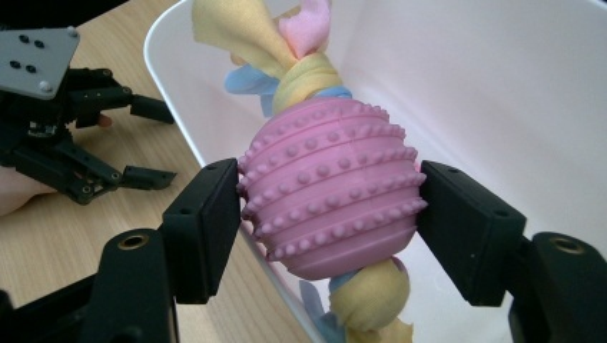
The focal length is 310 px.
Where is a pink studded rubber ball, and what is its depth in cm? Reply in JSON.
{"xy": [331, 180], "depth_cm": 7.9}
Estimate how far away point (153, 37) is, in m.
0.162
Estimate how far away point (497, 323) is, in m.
0.212
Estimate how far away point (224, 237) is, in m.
0.084
